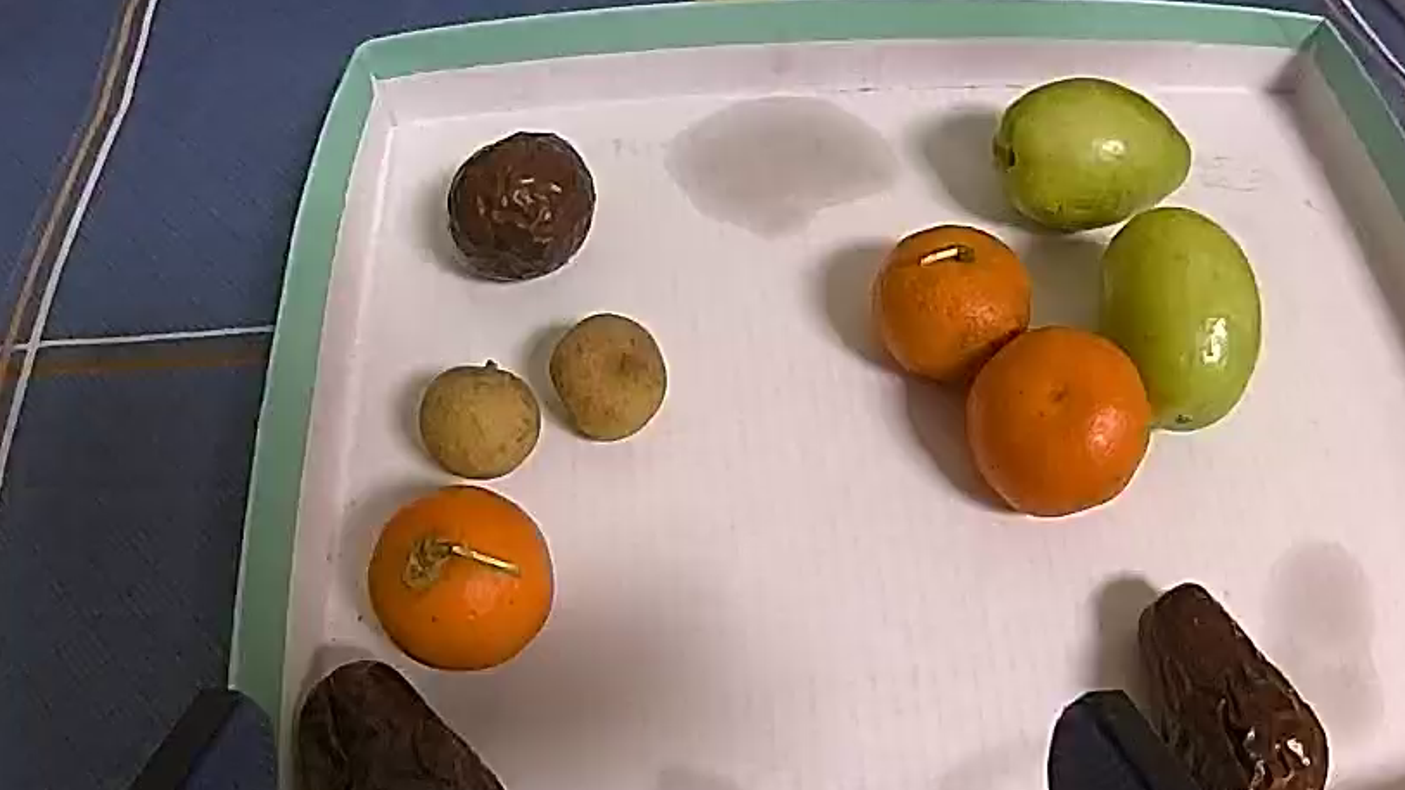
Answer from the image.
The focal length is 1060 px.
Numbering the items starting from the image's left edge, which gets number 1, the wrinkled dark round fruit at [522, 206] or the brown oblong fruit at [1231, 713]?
The wrinkled dark round fruit
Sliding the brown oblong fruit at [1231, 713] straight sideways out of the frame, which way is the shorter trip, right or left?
Right
